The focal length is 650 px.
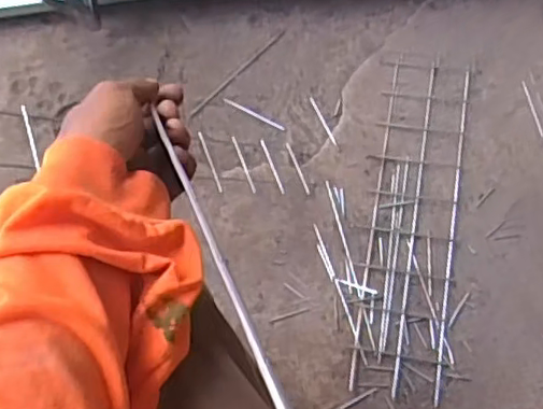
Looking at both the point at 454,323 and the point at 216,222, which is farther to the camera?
the point at 216,222

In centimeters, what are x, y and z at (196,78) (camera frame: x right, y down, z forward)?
(-11.6, -19.5, 101.5)

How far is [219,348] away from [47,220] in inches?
4.70

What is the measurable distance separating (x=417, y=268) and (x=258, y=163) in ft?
0.89

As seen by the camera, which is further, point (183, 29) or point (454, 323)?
point (183, 29)

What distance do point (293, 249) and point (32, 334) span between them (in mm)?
627

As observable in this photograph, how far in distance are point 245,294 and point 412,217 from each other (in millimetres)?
252

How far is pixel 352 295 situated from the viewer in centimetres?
85.9

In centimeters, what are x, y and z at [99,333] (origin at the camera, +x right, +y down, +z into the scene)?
(-7.9, 5.9, 30.3)

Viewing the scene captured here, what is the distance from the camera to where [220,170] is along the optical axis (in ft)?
3.15

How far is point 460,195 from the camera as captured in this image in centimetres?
90.2

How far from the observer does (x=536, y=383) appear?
2.624ft

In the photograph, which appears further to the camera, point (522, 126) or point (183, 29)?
point (183, 29)

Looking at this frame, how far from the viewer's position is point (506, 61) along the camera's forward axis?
3.193 ft

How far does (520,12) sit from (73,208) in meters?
0.90

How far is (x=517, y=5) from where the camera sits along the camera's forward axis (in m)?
1.01

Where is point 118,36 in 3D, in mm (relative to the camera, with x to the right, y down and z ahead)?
(-245, -270, 1062)

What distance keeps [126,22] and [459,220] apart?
24.16 inches

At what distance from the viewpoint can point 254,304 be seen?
870 mm

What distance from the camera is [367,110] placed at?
969 millimetres

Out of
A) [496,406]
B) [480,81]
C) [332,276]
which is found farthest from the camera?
[480,81]

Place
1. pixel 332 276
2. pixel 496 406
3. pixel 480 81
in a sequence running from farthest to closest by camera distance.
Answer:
pixel 480 81
pixel 332 276
pixel 496 406

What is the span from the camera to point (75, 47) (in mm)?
1063
